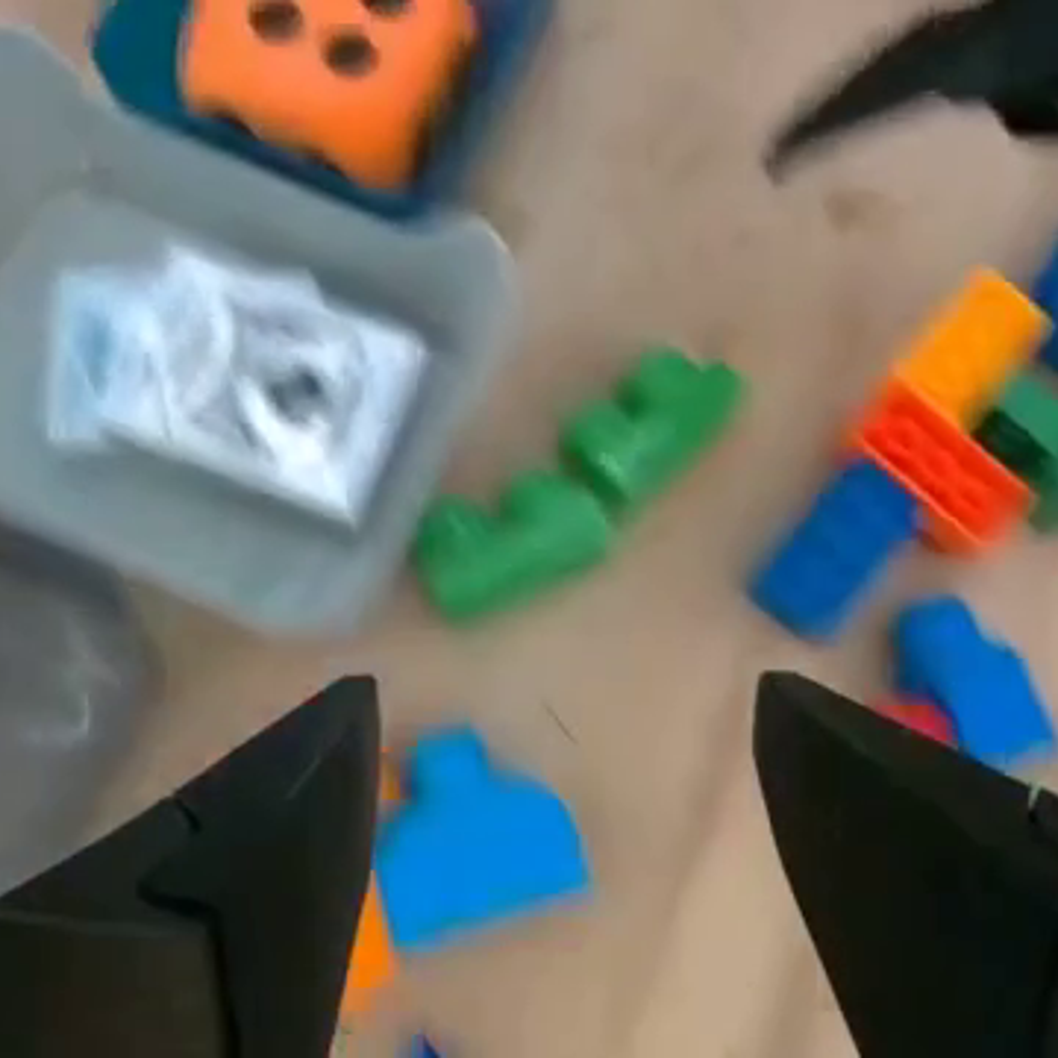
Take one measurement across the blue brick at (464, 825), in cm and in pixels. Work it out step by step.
Real size ≈ 6.1 cm
Opposite edges: (432, 732), (498, 920)
Size in pixels = √((498 - 432)² + (920 - 732)²) = 199 px
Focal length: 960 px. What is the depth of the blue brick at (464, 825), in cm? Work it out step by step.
Depth = focal length × real size / size in pixels = 960 × 6.1 / 199 = 29.4 cm
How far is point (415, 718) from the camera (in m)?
0.332
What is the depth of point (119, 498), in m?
0.336
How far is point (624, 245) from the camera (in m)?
0.380
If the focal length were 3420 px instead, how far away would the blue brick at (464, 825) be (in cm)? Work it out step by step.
Depth = focal length × real size / size in pixels = 3420 × 6.1 / 199 = 104.8 cm
